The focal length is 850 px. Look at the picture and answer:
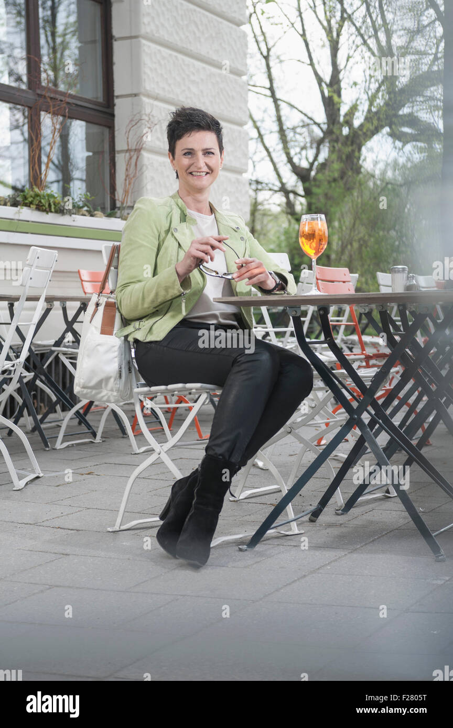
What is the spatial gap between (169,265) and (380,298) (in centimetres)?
88

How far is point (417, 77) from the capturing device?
9.18 metres

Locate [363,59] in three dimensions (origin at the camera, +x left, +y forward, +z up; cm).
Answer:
(-255, 1581, 568)

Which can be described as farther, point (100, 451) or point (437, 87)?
point (437, 87)

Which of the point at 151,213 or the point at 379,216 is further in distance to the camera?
the point at 379,216

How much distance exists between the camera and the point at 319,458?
3.14 meters

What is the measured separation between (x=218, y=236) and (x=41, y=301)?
196 centimetres

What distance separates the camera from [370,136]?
54.4 feet

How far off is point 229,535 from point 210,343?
2.40 feet

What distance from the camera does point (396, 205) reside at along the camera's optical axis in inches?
469

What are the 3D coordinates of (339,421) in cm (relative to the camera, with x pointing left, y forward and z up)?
(-48, 362, -25)

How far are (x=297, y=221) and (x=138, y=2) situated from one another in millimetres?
10168

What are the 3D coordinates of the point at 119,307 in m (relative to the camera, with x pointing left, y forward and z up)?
(0.40, 3.19, 0.21)

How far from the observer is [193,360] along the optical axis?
9.89 ft

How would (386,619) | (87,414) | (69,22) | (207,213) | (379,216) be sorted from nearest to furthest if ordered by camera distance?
1. (386,619)
2. (207,213)
3. (87,414)
4. (69,22)
5. (379,216)

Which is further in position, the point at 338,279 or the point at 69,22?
the point at 69,22

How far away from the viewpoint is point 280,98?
1761cm

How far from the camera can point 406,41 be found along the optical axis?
9.04 metres

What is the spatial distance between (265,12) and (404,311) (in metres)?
15.0

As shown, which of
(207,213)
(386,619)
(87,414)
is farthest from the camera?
(87,414)

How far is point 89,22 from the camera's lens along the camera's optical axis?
8.11m

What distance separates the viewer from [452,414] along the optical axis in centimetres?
654

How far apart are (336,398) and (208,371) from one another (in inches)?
20.8
